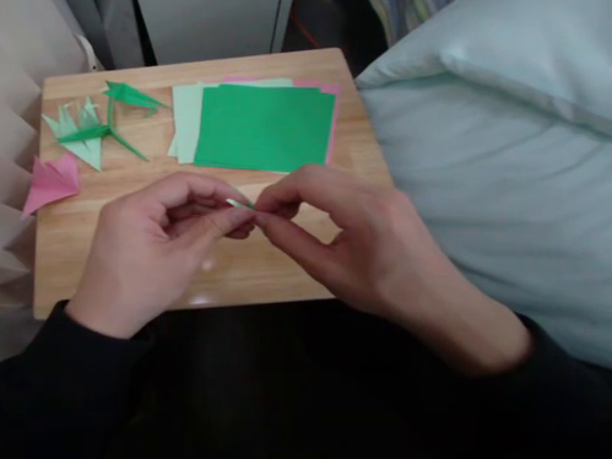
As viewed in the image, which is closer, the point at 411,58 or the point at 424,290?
the point at 424,290

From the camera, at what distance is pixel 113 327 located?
192 millimetres

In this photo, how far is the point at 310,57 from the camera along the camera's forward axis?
0.49 m

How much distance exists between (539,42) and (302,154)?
22.9 centimetres

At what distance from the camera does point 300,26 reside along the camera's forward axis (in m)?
0.96

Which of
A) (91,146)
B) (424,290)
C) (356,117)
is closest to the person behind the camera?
(424,290)

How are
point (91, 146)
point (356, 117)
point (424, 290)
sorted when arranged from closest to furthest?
point (424, 290) → point (91, 146) → point (356, 117)

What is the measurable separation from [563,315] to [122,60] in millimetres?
885

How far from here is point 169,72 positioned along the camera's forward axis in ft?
1.49

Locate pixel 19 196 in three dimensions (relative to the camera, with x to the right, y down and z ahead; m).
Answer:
(-0.327, -0.046, 0.382)

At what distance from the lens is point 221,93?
1.514ft

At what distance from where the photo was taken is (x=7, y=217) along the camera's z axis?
0.36m

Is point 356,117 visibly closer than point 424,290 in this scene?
No

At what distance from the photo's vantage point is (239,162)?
43.9cm

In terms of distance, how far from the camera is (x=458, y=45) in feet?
1.25

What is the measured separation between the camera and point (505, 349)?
8.89 inches

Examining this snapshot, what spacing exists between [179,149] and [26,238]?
228mm

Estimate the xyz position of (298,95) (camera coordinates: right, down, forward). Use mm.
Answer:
(-7, -220, 478)

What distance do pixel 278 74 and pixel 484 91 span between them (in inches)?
8.73

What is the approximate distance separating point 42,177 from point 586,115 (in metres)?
0.51

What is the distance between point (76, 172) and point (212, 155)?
0.16 m

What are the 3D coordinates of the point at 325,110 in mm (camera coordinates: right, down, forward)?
(24, -192, 479)
